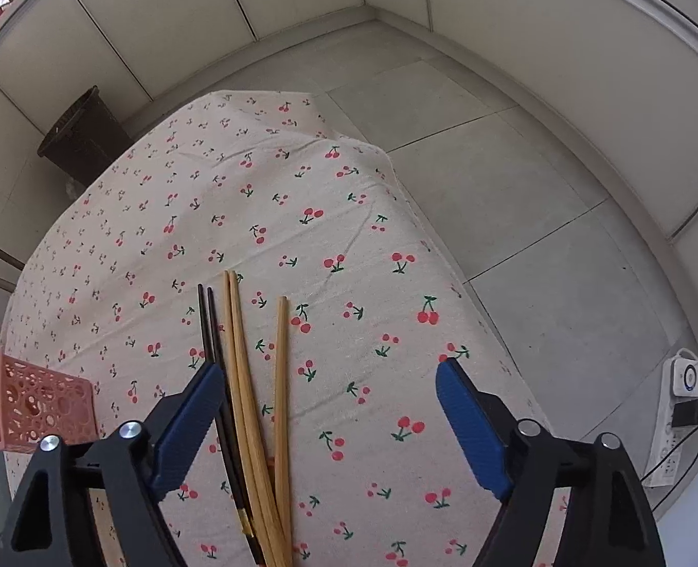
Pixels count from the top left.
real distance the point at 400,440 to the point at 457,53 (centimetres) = 87.8
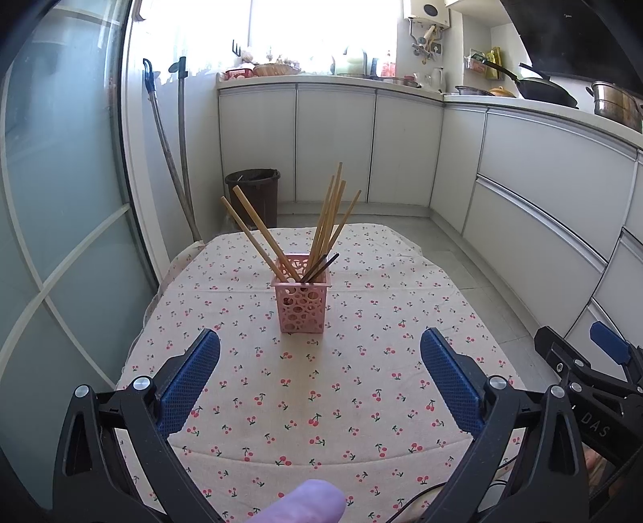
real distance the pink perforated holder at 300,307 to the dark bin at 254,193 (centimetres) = 80.1
